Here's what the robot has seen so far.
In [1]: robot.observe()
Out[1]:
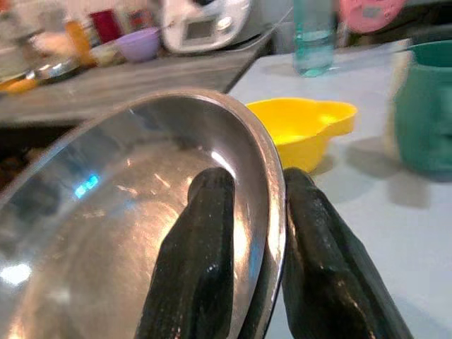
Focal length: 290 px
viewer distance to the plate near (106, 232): 166mm
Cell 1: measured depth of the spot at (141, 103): 162mm
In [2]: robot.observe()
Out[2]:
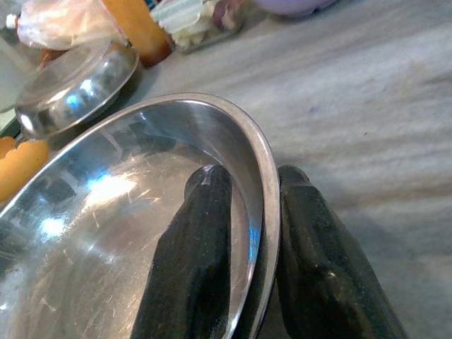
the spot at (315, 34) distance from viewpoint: 214mm
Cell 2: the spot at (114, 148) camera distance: 173mm
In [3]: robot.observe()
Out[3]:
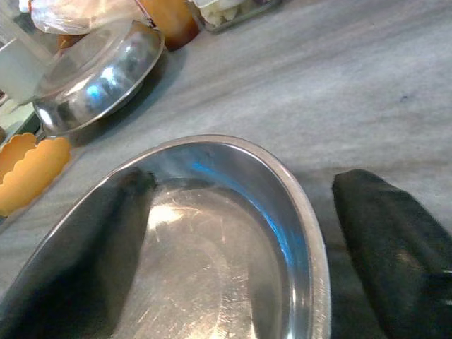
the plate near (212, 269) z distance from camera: 131mm
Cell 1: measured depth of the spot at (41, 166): 170mm
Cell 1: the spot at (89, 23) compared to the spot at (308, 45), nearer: the spot at (308, 45)
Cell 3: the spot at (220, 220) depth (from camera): 148mm
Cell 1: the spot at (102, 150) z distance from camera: 179mm
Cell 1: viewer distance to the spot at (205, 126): 146mm
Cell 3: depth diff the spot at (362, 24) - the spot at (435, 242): 111mm
